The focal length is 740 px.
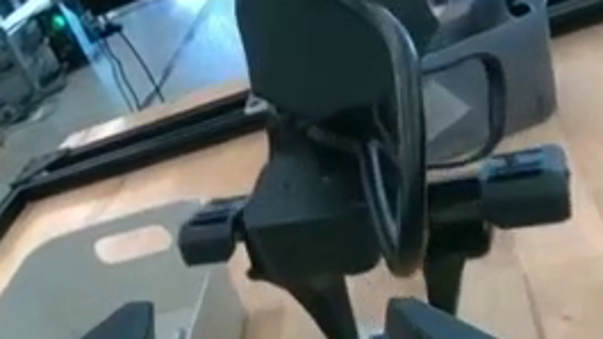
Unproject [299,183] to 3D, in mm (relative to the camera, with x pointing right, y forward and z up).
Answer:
(-2, 298, -6)

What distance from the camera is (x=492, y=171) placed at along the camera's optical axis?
1.048ft

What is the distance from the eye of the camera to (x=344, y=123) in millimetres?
272

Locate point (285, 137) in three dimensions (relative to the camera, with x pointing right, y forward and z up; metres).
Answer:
(-0.008, 0.322, 0.014)

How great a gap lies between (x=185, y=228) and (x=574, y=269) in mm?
206

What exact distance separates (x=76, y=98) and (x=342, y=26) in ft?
13.40

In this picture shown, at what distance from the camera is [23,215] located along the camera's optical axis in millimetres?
776

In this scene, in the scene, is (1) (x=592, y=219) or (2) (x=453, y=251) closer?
(2) (x=453, y=251)

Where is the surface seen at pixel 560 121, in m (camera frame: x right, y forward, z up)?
(0.178, 0.545, 0.033)

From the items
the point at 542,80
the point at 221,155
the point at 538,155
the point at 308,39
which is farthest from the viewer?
the point at 221,155

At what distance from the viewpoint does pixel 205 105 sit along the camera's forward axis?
82.0 cm

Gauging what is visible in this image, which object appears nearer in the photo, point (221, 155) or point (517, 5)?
point (517, 5)

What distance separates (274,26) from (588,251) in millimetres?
254

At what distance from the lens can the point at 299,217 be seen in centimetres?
28.5

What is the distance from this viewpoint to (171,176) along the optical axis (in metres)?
0.72

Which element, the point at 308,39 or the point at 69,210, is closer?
the point at 308,39

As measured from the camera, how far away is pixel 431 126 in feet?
1.78

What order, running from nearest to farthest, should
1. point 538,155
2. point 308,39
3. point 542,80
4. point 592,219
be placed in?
point 308,39
point 538,155
point 592,219
point 542,80

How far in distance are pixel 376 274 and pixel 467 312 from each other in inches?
2.90

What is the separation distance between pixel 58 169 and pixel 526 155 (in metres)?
0.64

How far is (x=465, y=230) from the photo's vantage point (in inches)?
12.75

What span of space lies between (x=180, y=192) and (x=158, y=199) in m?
0.02

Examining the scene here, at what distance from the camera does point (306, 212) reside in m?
0.28
